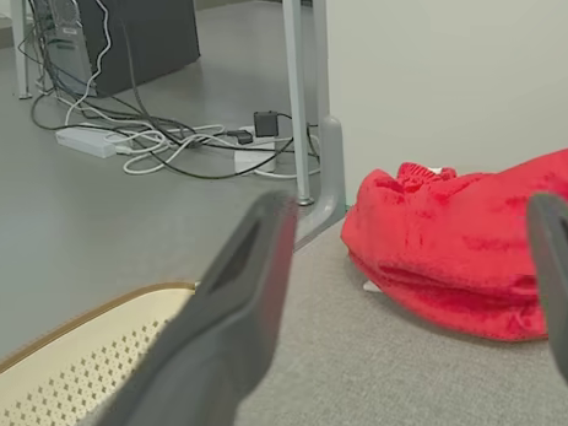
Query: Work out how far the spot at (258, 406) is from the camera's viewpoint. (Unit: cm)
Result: It's roughly 31.3 centimetres from the lens.
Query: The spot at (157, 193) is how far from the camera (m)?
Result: Approximately 1.446 metres.
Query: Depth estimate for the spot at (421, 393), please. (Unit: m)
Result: The depth is 0.298 metres.
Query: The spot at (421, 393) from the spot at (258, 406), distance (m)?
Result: Approximately 0.081 metres.
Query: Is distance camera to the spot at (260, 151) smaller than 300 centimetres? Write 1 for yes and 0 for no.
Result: 1
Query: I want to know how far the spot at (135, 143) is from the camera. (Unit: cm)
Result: The spot at (135, 143) sits about 166.7 centimetres away.
